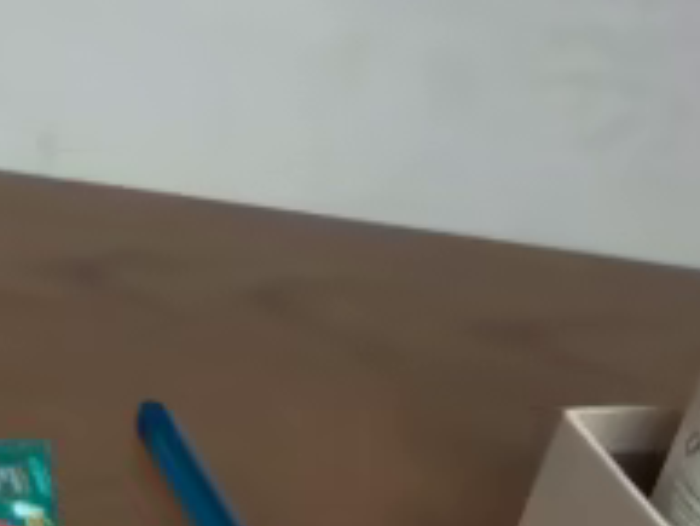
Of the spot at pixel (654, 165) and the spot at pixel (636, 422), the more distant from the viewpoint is the spot at pixel (654, 165).
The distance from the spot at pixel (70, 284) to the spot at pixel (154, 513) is 15.9 cm.
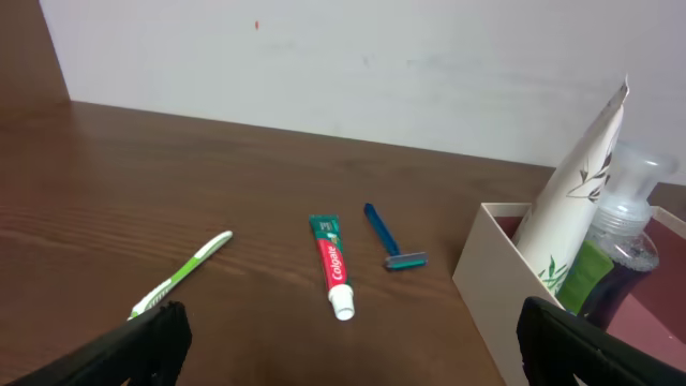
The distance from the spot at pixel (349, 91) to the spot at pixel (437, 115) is 15.3 cm.
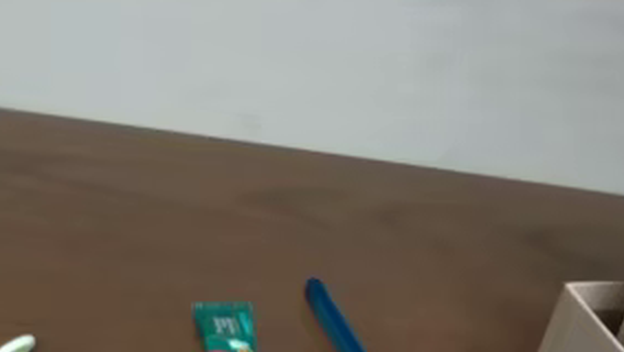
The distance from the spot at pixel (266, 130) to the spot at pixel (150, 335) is 28.0 cm.
